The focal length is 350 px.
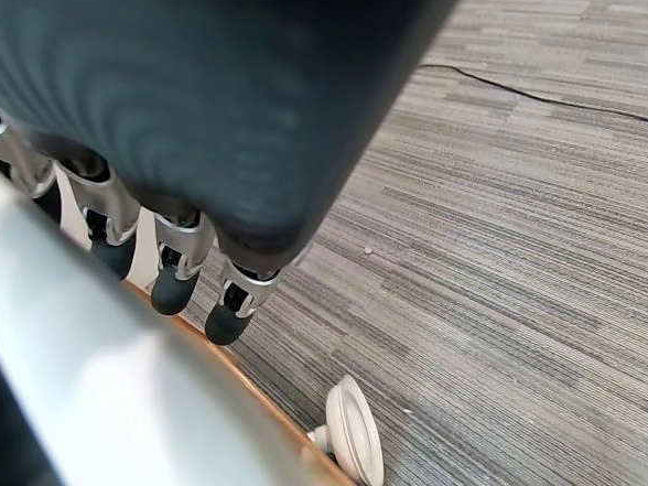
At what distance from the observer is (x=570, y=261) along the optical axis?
0.634 meters

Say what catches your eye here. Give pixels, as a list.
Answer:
- basket wall (297, 449)
- small white plug (352, 434)

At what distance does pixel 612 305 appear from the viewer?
22.89 inches

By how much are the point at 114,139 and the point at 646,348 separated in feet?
2.419

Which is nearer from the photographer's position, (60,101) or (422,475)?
(60,101)

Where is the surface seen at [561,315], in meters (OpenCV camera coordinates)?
(0.402, 0.124, 0.599)

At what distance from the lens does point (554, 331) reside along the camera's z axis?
591mm

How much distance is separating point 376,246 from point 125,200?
66.1 cm

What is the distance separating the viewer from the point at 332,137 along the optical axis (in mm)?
71

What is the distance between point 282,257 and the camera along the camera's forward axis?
3.85 inches

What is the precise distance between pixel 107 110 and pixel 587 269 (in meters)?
0.747

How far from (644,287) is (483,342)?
10.39 inches

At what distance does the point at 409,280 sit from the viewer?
2.295 feet

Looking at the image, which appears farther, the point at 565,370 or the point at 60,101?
the point at 565,370

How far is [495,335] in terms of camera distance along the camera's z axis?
0.613 meters

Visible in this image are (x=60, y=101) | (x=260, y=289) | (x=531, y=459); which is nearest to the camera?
(x=60, y=101)

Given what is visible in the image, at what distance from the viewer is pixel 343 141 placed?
0.074m

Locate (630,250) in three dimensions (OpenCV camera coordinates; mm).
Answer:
(524, 14, 612)
